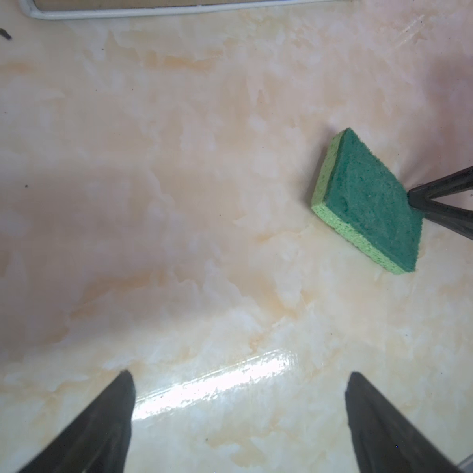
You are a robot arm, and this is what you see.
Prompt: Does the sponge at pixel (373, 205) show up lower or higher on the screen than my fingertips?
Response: Higher.

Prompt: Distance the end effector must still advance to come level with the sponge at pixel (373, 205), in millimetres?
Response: 149 mm.

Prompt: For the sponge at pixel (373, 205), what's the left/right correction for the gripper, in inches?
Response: Right 4.5 in.

